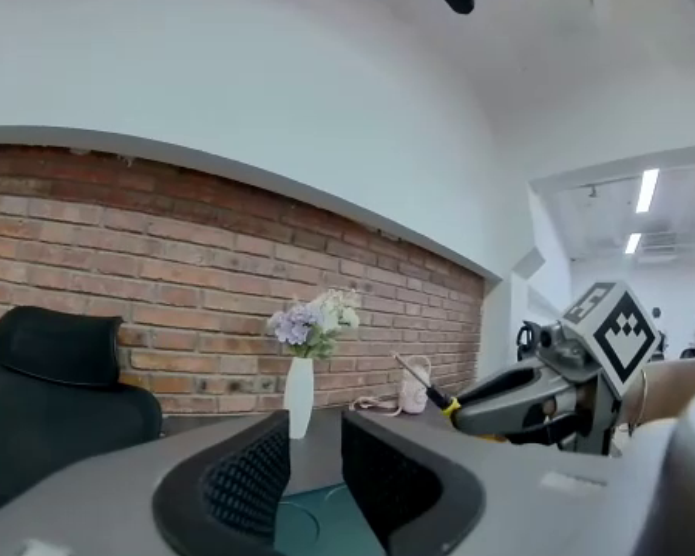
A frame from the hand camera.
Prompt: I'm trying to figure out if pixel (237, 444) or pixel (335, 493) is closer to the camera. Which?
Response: pixel (237, 444)

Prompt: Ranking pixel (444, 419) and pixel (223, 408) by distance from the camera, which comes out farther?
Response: pixel (444, 419)

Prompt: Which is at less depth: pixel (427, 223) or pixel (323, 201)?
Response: pixel (323, 201)

